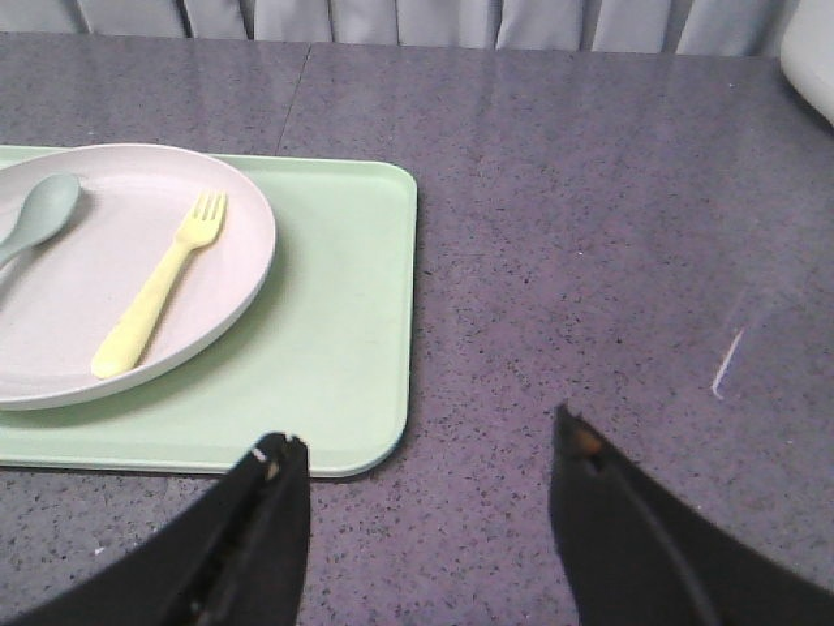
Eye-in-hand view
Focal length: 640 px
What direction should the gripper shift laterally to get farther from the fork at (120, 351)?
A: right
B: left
A
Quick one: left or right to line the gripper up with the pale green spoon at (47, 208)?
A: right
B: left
B
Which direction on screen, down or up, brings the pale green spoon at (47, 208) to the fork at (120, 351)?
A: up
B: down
B
